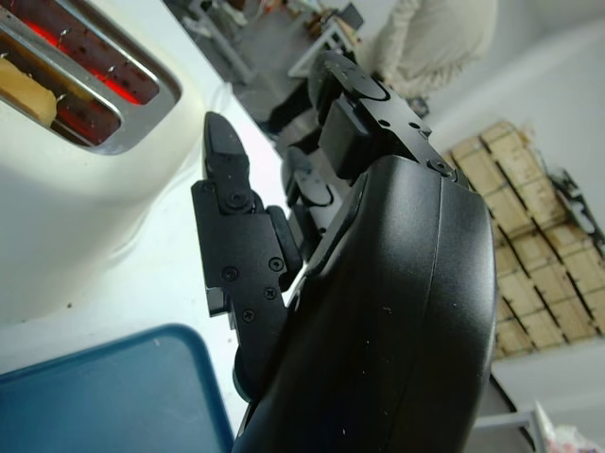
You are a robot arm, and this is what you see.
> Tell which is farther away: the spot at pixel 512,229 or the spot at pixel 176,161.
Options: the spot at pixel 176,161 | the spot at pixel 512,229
the spot at pixel 512,229
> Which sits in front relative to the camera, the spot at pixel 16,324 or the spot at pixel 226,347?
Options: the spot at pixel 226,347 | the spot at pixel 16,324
the spot at pixel 16,324
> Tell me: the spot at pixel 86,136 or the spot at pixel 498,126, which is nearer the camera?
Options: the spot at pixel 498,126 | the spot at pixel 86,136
the spot at pixel 86,136
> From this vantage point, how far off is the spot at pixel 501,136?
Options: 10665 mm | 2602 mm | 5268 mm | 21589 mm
2602 mm
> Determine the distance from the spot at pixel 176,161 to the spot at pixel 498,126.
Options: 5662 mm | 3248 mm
3248 mm
